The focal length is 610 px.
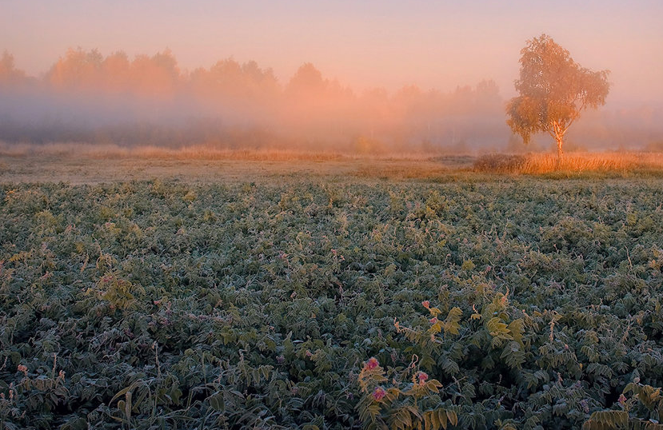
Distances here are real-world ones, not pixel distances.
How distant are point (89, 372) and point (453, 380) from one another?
111 inches

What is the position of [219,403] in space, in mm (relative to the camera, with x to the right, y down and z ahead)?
(-738, 1240, 4122)

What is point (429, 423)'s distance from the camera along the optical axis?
356 centimetres

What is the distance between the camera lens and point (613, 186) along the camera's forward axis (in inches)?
674

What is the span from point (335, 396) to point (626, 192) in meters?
13.6

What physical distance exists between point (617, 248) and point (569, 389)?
17.0ft

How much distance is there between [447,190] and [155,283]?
10.4 m

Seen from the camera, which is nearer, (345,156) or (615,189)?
(615,189)

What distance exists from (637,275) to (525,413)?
3.87 meters

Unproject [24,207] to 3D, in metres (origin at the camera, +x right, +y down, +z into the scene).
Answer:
(-6.44, -0.17, 12.91)

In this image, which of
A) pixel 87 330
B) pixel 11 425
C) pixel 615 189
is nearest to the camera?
pixel 11 425

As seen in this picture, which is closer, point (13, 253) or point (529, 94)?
point (13, 253)

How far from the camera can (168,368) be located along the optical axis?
4805 mm

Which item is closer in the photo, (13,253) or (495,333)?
(495,333)

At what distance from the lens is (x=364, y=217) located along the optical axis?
35.8ft

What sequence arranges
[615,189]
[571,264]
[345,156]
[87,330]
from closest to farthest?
[87,330]
[571,264]
[615,189]
[345,156]

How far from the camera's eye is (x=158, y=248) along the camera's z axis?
909 centimetres

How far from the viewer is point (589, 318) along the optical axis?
17.8ft

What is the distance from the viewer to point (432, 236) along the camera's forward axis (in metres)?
9.23

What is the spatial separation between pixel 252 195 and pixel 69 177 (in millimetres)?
9728

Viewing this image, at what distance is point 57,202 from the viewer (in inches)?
543

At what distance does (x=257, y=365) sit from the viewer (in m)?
4.78

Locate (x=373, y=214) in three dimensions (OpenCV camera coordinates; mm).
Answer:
(816, -13, 11737)
